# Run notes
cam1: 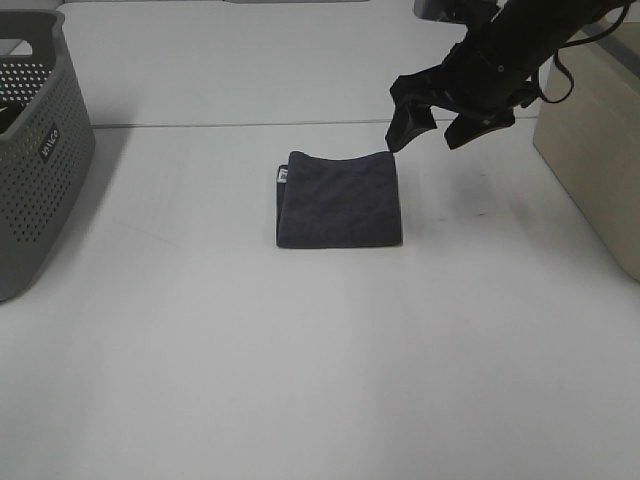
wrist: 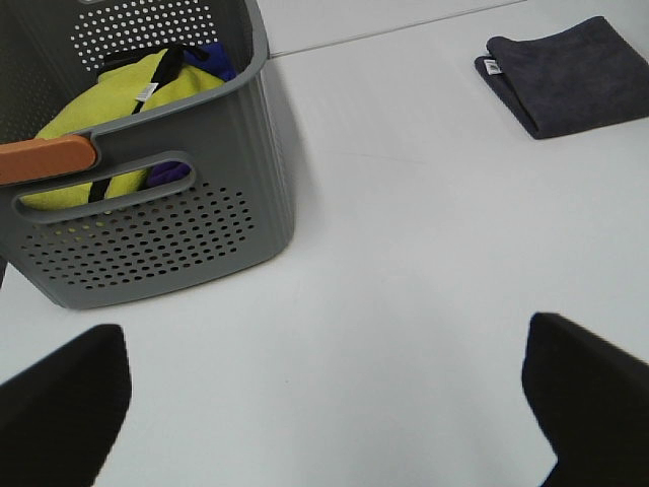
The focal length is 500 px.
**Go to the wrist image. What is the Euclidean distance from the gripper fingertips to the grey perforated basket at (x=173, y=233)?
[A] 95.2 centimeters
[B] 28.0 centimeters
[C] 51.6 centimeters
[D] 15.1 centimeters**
B

